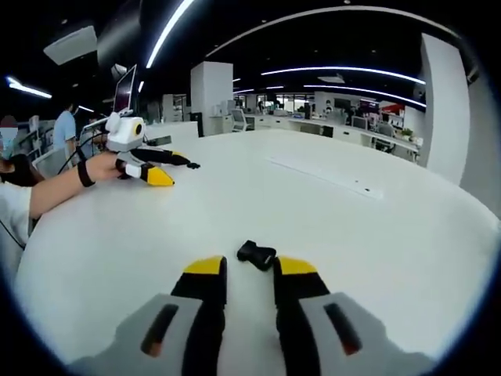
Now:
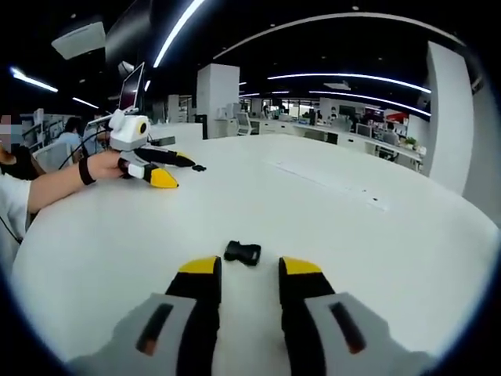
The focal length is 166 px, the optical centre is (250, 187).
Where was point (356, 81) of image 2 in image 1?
[350, 74]
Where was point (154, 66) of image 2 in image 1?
[147, 67]
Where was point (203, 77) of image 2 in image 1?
[197, 76]
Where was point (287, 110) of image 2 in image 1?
[282, 105]
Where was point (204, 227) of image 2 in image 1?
[201, 223]
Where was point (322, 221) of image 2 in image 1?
[317, 213]
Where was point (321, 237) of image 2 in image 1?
[316, 229]
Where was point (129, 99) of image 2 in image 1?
[123, 101]
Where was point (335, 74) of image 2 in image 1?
[329, 67]
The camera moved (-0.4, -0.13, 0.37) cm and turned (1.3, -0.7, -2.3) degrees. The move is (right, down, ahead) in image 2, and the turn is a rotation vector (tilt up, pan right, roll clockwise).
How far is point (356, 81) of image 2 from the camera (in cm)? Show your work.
Same point in image 1: (350, 74)
Lens distortion: too large to triangulate
Estimated depth ≈ 347.0 cm
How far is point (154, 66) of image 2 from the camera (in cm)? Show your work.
Same point in image 1: (147, 67)
Lens distortion: too large to triangulate
Estimated depth ≈ 318.8 cm
